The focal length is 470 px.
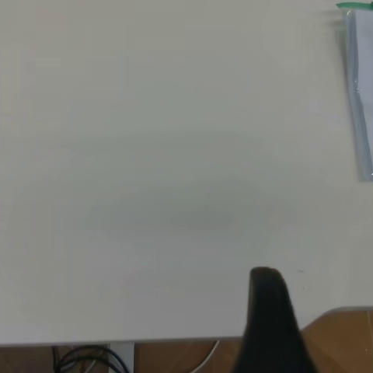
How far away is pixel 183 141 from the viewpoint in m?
0.54

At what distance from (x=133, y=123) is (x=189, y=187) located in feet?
0.35

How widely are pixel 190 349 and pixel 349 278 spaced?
0.77 m

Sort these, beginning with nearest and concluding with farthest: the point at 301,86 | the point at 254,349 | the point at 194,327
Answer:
the point at 254,349
the point at 194,327
the point at 301,86

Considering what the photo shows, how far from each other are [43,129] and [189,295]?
25.5cm

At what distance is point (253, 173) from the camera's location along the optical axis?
1.704 ft

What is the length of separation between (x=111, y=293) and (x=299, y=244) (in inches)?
7.65

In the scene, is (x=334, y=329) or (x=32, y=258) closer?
(x=32, y=258)

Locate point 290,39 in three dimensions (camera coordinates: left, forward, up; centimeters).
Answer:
(-13.0, 60.0, 18.4)

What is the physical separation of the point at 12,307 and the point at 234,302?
214 mm

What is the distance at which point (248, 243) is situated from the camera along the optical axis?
485 millimetres

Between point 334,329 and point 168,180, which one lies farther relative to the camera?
point 334,329

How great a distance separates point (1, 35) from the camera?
61.5cm

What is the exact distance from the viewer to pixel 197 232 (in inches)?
19.33

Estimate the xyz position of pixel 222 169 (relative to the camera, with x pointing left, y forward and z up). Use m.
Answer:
(-0.040, 0.523, 0.018)

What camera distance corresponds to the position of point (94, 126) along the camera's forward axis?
552mm

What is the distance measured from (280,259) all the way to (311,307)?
54mm

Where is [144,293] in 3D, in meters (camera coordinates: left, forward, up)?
(0.041, 0.465, -0.105)

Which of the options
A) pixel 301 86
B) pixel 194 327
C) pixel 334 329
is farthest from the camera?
pixel 334 329

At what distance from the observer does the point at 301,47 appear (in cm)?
59.4

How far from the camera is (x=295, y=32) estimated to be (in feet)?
1.99

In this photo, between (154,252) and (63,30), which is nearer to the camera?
(154,252)

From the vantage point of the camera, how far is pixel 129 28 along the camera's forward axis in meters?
0.62
